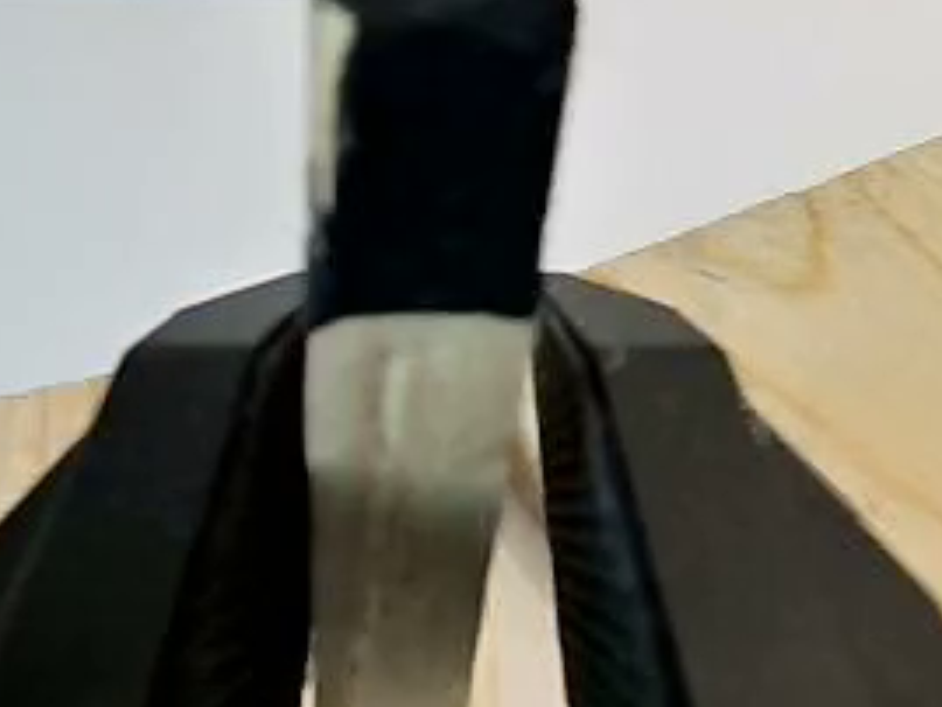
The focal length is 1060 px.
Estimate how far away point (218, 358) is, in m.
0.078
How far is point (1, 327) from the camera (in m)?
0.242
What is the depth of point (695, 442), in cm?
6.8
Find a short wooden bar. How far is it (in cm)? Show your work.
Pixel: (411, 512)
Edges: (307, 380), (531, 387)
Size in pixels = √((531 − 307)² + (387 − 380)²) = 224 px
Actual size ≈ 1.5 cm
Depth = focal length × actual size / size in pixels = 1060 × 1.5 / 224 = 7.1 cm
